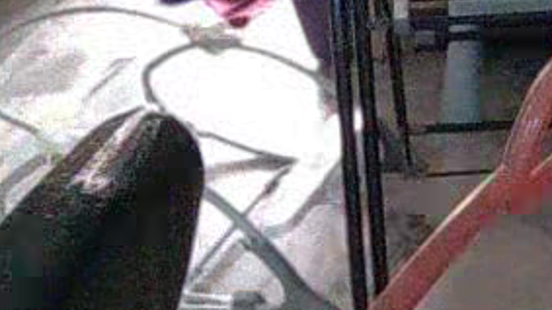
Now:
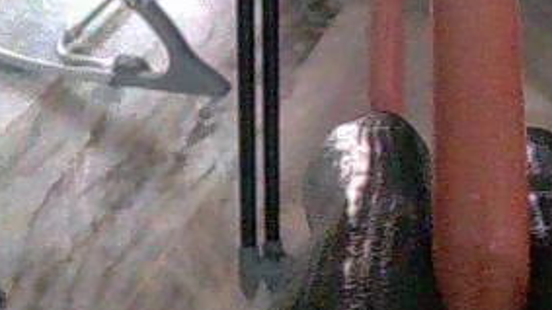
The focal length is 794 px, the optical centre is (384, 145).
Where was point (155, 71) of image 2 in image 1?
[271, 303]
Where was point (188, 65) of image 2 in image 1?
[301, 296]
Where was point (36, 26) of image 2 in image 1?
hidden
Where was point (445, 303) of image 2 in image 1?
out of view
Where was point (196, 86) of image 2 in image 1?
out of view
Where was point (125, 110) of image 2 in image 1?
out of view
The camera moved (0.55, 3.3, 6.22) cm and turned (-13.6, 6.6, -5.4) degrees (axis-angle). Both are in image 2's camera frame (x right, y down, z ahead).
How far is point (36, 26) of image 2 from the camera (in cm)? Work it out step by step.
Match in image 1: hidden, so can't triangulate
Estimated depth ~ 113.3 cm
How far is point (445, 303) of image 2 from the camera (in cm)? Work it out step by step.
Match in image 1: out of view, so can't triangulate
Estimated depth ~ 6.5 cm
